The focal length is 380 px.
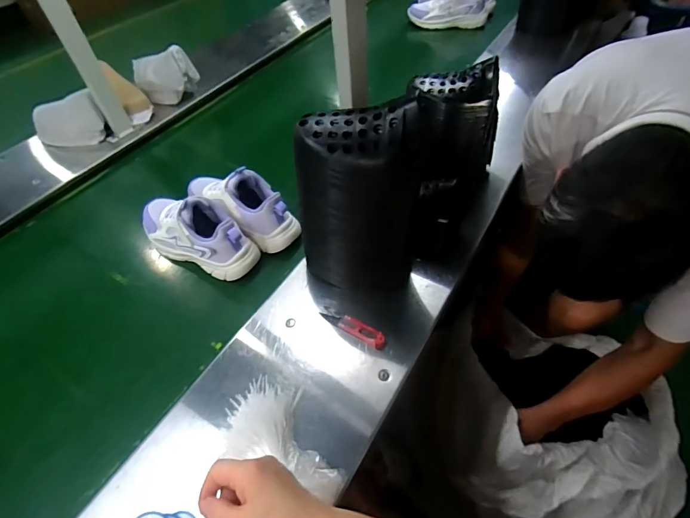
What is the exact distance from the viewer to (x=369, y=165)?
0.435m

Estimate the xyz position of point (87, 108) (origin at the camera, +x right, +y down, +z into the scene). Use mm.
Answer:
(-559, -326, 825)

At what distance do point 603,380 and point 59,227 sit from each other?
3.429 ft

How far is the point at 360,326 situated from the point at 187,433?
0.252m

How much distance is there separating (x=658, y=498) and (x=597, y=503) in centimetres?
16.8

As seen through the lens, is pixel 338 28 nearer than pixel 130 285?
Yes

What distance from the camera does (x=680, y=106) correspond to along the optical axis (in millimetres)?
486

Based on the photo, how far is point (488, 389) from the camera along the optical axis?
0.767 m

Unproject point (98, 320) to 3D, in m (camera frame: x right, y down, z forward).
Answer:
(-0.388, 0.096, 0.598)

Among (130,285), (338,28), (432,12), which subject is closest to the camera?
(338,28)

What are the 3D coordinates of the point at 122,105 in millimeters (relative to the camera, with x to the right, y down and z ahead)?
(-508, -349, 867)

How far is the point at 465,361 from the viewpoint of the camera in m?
0.800

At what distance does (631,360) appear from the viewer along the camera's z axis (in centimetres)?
65.2

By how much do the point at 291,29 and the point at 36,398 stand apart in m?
1.181

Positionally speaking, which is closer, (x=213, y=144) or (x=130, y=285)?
(x=130, y=285)

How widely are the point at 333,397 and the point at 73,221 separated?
0.636m

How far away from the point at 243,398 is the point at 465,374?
49.6 cm

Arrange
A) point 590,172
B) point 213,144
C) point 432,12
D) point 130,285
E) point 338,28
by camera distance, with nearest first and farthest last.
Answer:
point 338,28
point 590,172
point 130,285
point 213,144
point 432,12

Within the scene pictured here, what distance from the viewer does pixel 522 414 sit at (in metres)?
0.719

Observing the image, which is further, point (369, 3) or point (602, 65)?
point (369, 3)

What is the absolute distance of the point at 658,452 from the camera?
78.0 centimetres

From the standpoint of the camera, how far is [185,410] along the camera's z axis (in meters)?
0.476

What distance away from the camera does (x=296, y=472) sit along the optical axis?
39.8cm
